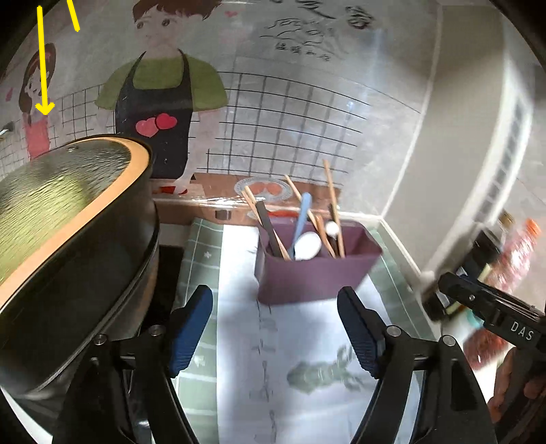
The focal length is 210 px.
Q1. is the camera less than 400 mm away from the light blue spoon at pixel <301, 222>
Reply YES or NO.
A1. YES

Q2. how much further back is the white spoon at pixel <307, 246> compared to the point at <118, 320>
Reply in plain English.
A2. Depth-wise, the white spoon at pixel <307, 246> exceeds the point at <118, 320> by 204 mm.

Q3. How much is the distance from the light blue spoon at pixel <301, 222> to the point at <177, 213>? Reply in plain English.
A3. The vector from the light blue spoon at pixel <301, 222> to the point at <177, 213> has a length of 261 mm.

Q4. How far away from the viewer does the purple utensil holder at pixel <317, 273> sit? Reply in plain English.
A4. The picture puts the purple utensil holder at pixel <317, 273> at a depth of 283 mm.

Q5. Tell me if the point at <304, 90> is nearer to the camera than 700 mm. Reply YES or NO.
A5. YES

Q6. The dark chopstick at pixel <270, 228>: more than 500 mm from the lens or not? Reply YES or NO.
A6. NO

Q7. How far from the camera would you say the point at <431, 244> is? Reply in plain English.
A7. In this image, the depth of the point at <431, 244> is roughly 334 mm.

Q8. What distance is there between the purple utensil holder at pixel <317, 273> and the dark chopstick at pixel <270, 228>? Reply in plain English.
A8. The purple utensil holder at pixel <317, 273> and the dark chopstick at pixel <270, 228> are 92 mm apart.

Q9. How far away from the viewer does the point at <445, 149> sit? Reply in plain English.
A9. Seen from the camera, the point at <445, 149> lies at a depth of 286 mm.

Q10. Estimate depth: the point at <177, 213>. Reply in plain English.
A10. Seen from the camera, the point at <177, 213> lies at a depth of 407 mm.

